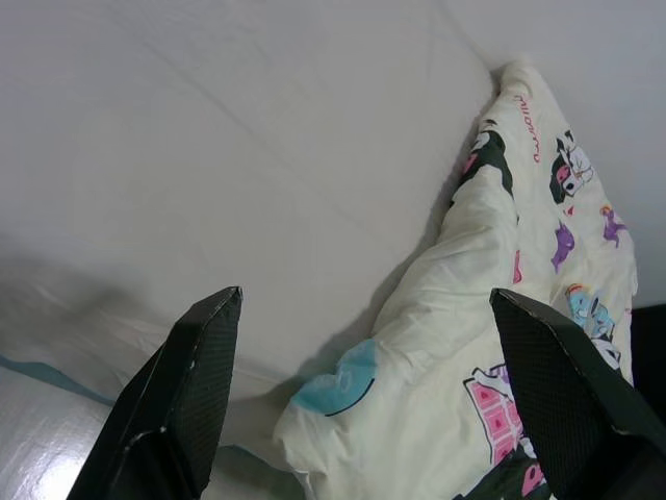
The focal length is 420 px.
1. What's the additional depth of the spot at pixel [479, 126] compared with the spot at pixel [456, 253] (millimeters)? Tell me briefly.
by 227 millimetres
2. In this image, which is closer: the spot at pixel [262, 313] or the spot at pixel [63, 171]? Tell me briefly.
Looks like the spot at pixel [63, 171].
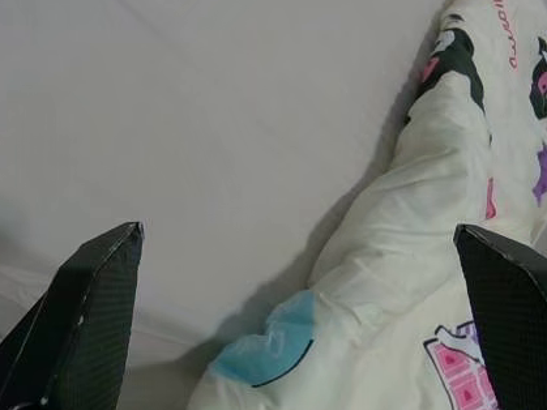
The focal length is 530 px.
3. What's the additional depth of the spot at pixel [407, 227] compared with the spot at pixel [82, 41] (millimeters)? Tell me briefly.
by 83 millimetres
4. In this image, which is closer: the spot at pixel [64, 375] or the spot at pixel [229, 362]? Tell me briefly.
Looks like the spot at pixel [64, 375].
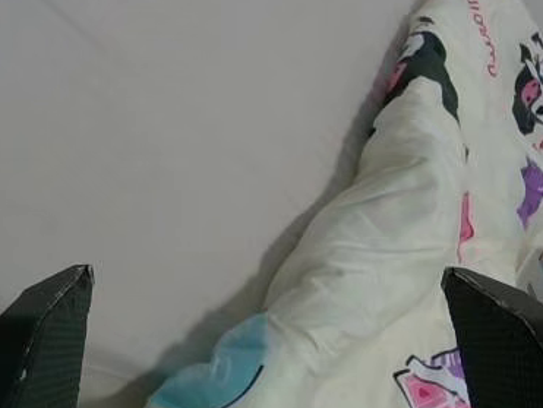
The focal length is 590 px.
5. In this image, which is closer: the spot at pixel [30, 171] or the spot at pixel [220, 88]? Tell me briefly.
Looks like the spot at pixel [30, 171].
